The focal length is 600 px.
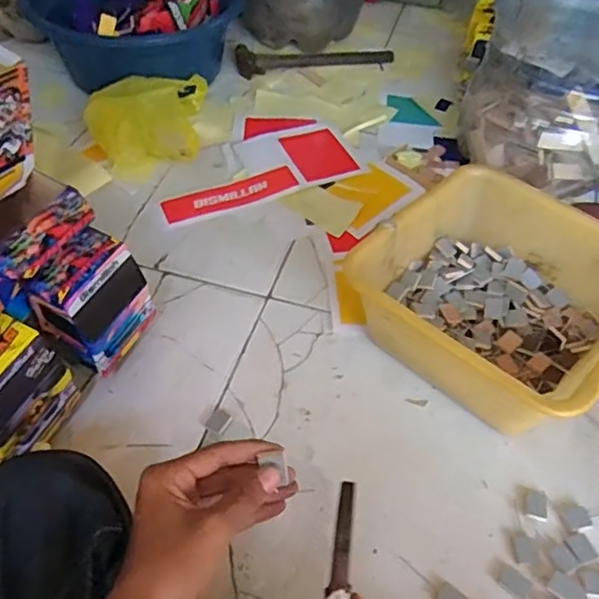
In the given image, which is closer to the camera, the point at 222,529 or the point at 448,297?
the point at 222,529

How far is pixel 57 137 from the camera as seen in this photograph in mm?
907

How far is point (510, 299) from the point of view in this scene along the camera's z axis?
28.00 inches

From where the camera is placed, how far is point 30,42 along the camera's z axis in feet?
3.380

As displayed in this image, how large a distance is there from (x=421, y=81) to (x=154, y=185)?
0.528 m

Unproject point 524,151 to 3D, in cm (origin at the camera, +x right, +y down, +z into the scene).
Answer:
(30.4, -20.0, 81.6)

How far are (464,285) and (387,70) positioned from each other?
1.852 ft

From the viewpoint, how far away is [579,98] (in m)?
0.738

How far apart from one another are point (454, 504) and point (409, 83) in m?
0.767

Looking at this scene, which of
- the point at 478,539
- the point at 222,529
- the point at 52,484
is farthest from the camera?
the point at 478,539

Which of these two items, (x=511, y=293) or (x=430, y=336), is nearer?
(x=430, y=336)

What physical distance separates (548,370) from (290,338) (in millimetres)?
289

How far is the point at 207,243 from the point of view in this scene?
80.6cm

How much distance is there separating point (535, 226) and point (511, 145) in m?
0.160

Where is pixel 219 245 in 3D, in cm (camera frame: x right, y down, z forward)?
(-10.7, -7.2, 80.7)

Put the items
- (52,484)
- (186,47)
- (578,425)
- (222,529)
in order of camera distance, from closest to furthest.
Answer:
(222,529)
(52,484)
(578,425)
(186,47)

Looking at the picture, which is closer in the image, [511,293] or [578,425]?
[578,425]

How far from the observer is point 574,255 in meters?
0.700

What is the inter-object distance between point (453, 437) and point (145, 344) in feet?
1.159

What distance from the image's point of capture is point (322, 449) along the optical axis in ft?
2.005

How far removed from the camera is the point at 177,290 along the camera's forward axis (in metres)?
0.745

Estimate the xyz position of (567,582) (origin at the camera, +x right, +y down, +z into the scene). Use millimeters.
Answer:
(234, 247, 527)

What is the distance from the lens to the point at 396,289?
691 millimetres
